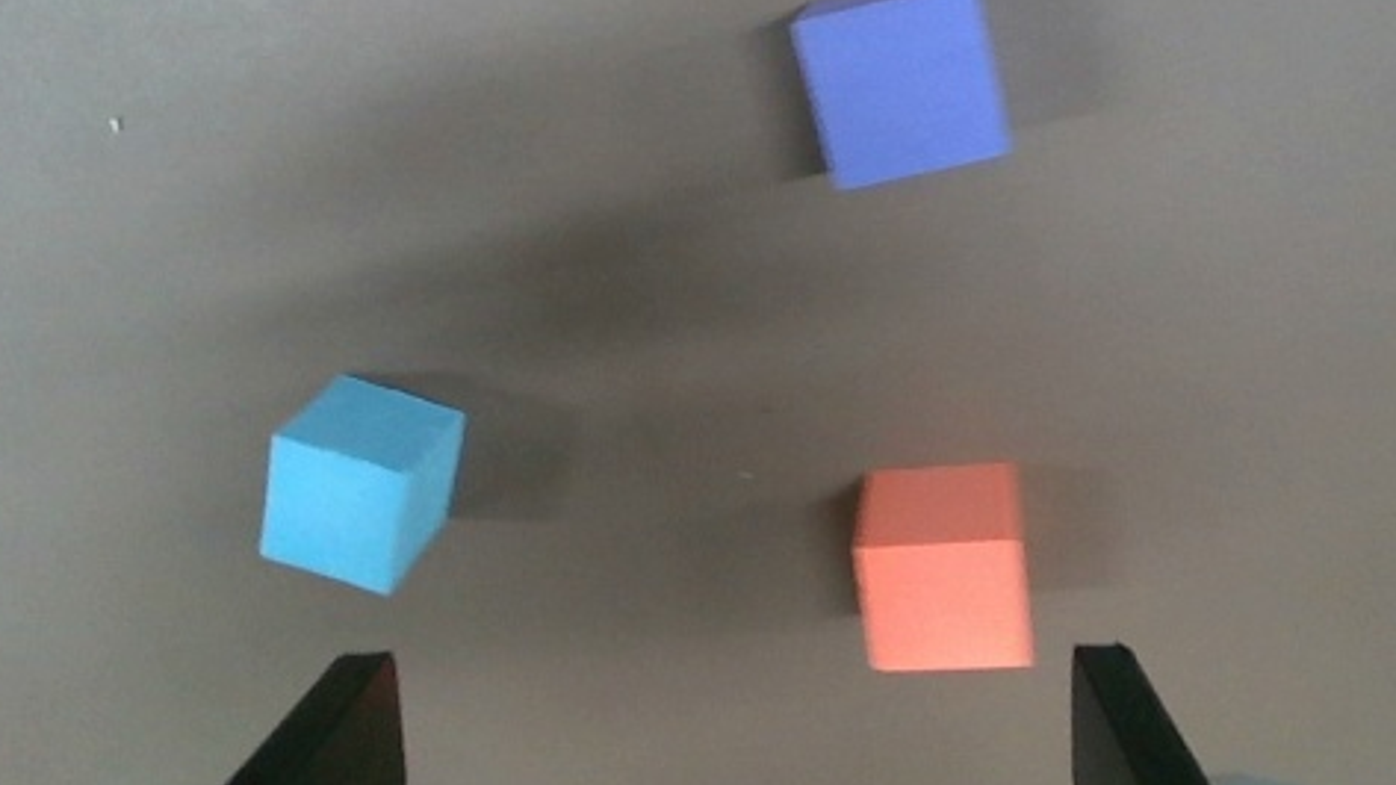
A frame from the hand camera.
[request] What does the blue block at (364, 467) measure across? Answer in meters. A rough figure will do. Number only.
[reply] 0.08
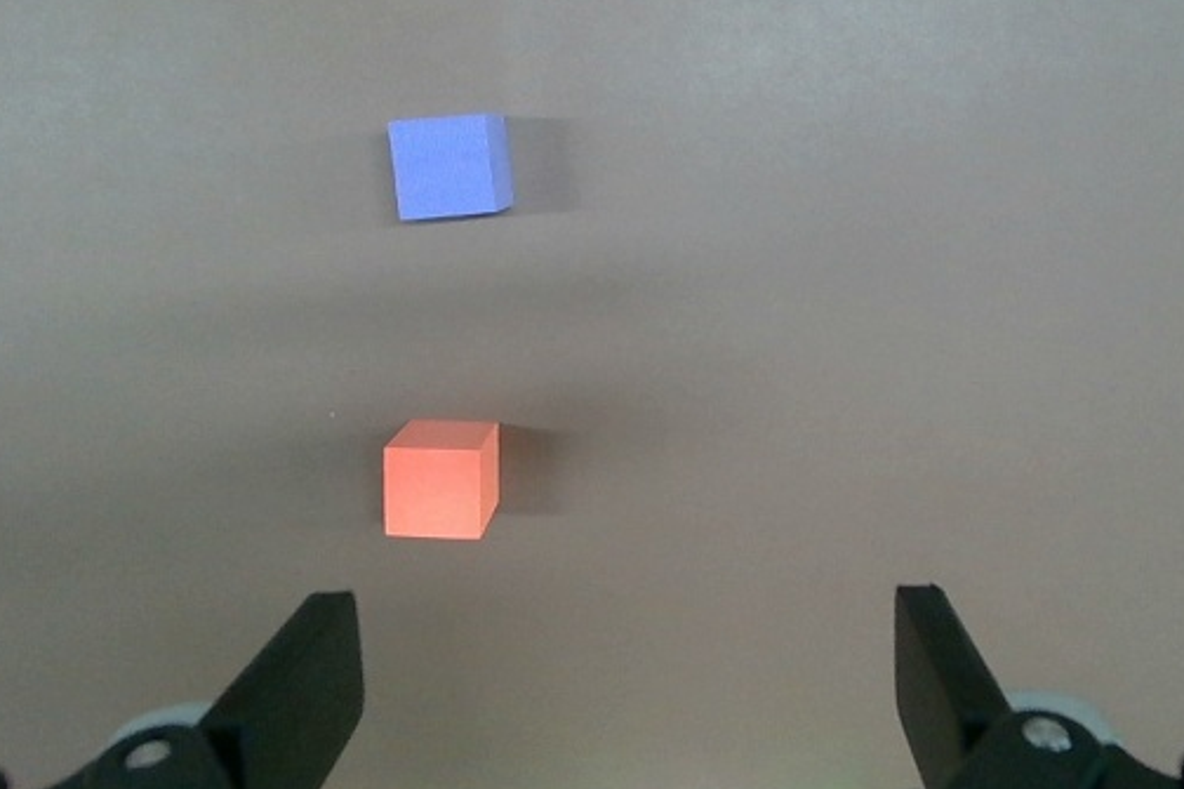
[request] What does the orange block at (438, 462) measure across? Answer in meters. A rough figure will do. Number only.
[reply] 0.07
